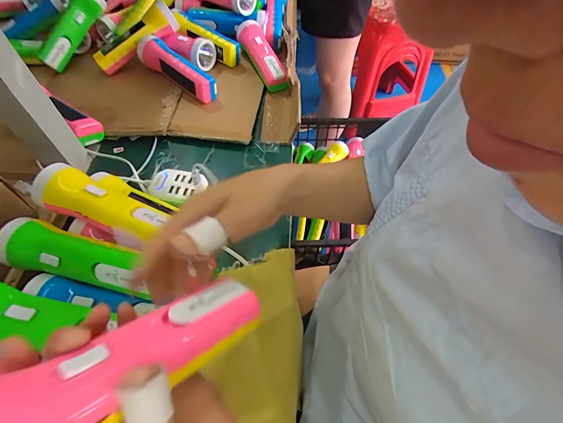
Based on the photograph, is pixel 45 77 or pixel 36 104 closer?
pixel 36 104

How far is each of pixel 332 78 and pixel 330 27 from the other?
16.9 cm

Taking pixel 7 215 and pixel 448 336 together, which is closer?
pixel 448 336

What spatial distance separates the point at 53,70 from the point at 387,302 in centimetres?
70.4

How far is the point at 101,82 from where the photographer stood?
59.4 centimetres

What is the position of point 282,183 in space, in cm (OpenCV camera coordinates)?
(0.1, -2.4, 26.5)

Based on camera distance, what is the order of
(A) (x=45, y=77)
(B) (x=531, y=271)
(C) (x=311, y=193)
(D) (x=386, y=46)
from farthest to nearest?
(D) (x=386, y=46) > (A) (x=45, y=77) > (C) (x=311, y=193) > (B) (x=531, y=271)

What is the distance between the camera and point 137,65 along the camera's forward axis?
58.1cm

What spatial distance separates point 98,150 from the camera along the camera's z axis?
1.533 ft

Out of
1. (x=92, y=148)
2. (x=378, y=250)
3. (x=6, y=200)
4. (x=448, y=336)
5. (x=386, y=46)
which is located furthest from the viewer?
(x=386, y=46)

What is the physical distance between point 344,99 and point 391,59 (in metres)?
0.366

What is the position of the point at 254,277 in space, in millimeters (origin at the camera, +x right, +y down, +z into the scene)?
(-31, 77, 358)

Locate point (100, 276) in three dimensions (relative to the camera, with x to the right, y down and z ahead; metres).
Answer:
(-0.177, 0.064, 0.300)

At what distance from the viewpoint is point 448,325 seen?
0.180 metres

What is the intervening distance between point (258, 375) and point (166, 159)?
0.328m

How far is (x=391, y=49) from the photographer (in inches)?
49.82

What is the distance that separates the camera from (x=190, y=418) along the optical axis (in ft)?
0.582

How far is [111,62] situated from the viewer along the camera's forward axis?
1.786 feet

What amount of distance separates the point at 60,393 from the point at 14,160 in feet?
1.382

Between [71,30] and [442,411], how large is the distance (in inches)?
30.61

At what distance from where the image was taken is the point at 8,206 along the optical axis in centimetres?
34.7

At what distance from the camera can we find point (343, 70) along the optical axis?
1.050 m

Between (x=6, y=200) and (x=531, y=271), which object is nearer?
(x=531, y=271)
